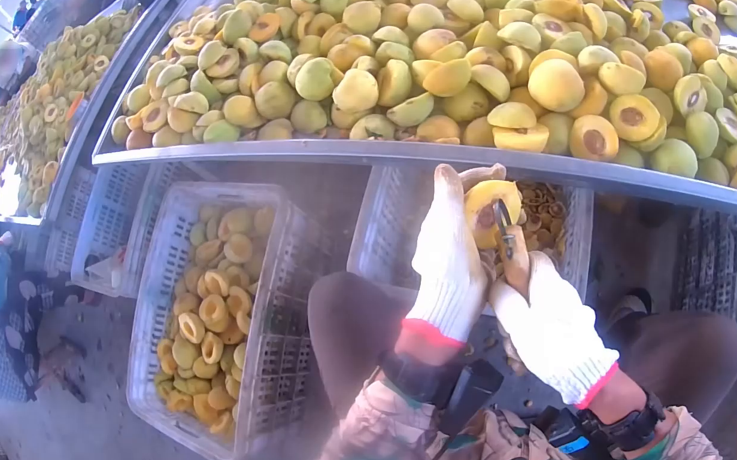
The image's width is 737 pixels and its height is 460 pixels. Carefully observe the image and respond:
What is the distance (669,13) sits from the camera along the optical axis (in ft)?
1.414

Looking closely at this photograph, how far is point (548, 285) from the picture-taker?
0.254 m

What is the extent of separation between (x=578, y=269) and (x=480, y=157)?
248 mm

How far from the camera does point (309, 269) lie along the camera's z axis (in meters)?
0.782

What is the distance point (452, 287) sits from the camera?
0.877ft

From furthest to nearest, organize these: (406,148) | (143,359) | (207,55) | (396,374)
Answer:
(143,359)
(207,55)
(406,148)
(396,374)

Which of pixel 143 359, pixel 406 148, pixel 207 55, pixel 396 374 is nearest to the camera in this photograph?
pixel 396 374

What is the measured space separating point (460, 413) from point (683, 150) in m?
0.387

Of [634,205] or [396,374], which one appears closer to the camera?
[396,374]

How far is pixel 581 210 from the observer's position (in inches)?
19.31

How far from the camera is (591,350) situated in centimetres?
21.6

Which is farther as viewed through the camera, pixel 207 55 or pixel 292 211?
pixel 292 211

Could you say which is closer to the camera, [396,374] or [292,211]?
[396,374]

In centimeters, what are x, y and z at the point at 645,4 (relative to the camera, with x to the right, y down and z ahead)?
(43.7, -40.1, 40.0)

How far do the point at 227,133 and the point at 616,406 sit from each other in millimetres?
565

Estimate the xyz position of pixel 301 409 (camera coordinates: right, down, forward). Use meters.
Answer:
(-0.167, 0.402, 0.763)

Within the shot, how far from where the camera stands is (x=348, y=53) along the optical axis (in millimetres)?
478

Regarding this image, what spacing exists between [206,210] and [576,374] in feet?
2.725

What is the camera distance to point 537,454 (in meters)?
0.311

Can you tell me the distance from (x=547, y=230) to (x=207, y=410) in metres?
0.758

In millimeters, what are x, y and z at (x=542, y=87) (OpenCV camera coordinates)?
(195, -172, 373)

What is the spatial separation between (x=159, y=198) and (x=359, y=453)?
2.636 feet

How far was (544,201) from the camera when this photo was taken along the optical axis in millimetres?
666
